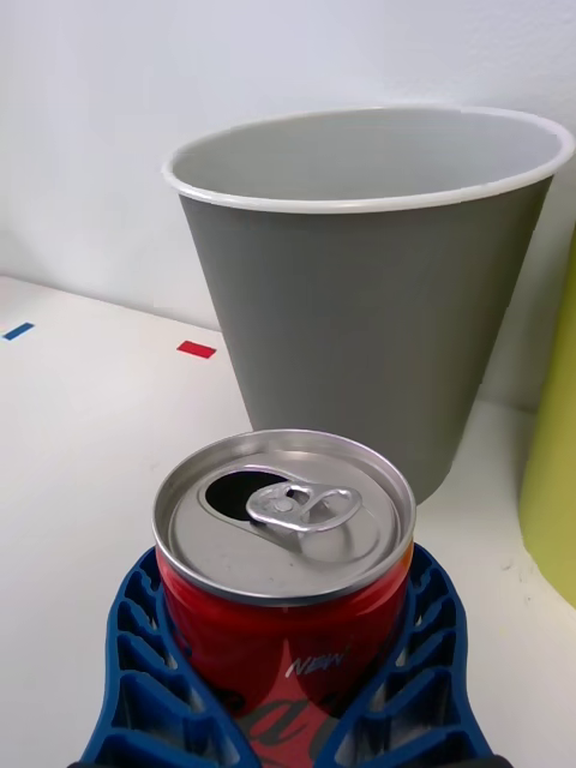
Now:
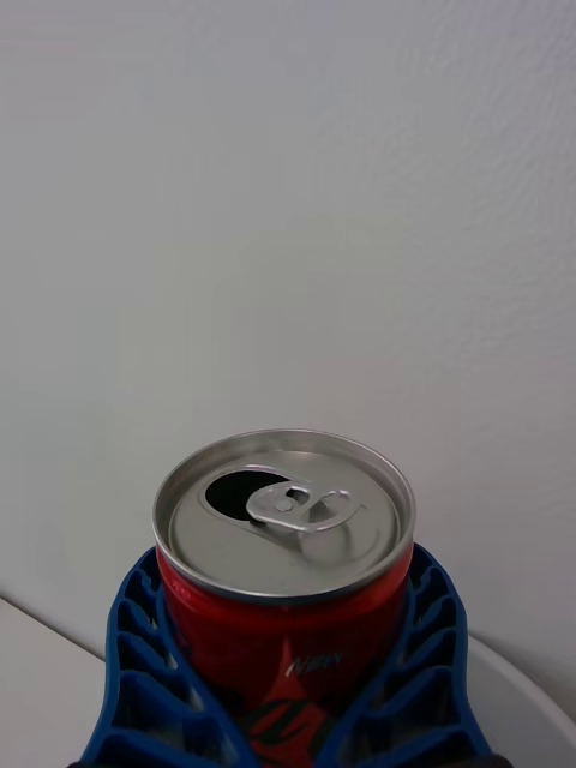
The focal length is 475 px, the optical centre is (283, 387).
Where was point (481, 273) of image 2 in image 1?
out of view
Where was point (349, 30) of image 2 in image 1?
out of view
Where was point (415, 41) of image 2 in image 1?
out of view
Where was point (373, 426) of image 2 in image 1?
out of view
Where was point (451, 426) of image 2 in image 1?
out of view
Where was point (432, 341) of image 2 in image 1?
out of view
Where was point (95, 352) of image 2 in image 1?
out of view
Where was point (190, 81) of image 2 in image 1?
out of view
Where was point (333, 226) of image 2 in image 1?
out of view
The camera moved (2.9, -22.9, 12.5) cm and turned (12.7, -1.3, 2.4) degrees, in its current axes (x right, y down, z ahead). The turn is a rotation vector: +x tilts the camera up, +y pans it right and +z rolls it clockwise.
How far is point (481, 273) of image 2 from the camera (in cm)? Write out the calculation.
Same point in image 1: out of view, so can't triangulate
Estimated depth ≈ 15.2 cm
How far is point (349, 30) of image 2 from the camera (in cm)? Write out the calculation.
Same point in image 1: out of view, so can't triangulate
Estimated depth ≈ 14.4 cm
